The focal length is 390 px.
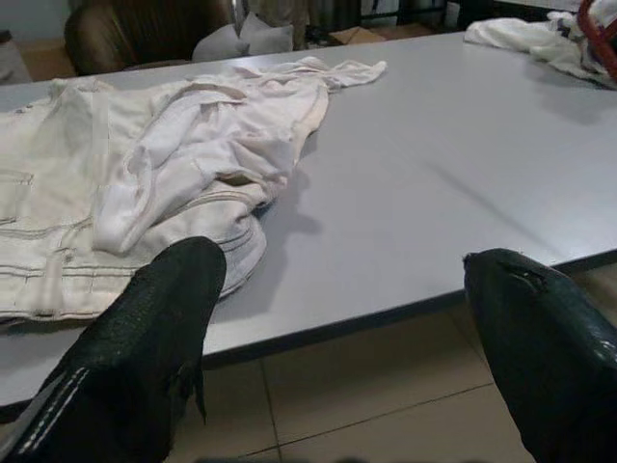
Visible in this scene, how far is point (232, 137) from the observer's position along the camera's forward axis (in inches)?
13.31

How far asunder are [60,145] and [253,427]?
0.71 metres

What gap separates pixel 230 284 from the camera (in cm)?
25.4

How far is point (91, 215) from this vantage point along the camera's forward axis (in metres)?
0.29

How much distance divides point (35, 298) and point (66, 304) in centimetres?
1.7

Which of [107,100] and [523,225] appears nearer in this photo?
[523,225]

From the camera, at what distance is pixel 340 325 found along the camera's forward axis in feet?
0.81

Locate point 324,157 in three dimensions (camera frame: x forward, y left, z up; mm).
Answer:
(421, -11, 80)

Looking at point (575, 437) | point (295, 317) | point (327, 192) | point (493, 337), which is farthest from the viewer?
point (327, 192)

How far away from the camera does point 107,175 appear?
1.178ft

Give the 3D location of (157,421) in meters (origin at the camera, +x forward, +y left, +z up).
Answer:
(0.068, 0.027, -0.032)

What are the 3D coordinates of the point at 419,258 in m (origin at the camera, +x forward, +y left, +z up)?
(0.287, -0.076, -0.019)

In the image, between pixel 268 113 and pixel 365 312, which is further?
pixel 268 113

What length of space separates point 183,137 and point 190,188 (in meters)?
0.08

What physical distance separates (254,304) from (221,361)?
0.139ft

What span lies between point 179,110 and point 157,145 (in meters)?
0.08

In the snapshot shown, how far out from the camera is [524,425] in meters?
0.07

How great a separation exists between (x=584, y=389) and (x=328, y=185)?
32.3 cm

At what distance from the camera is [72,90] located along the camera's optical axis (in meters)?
0.44

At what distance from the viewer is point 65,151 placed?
1.381ft

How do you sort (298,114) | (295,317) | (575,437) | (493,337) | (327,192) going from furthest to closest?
(298,114) > (327,192) > (295,317) > (493,337) > (575,437)

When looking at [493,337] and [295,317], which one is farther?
[295,317]

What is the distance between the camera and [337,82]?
0.59 metres
